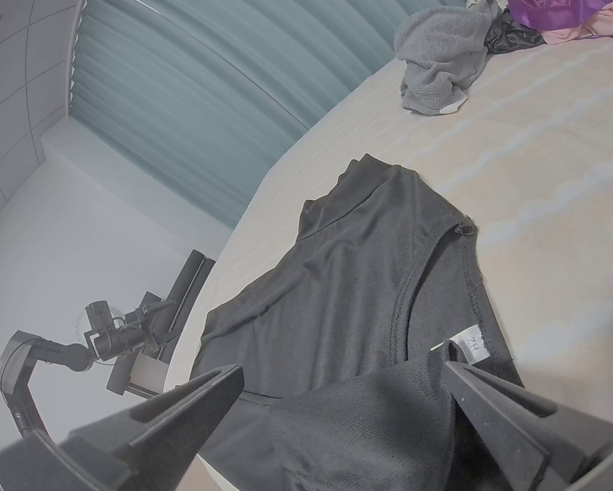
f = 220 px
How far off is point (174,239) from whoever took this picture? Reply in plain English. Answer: Looks like 2.27 metres.
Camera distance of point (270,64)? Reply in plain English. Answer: I'd say 1.23 metres.
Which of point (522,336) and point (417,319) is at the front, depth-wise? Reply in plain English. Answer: It's point (522,336).
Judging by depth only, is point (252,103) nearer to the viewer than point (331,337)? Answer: no
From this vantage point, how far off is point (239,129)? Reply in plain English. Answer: Depth: 1.65 metres.
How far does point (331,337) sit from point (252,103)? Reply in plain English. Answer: ~1.75 metres
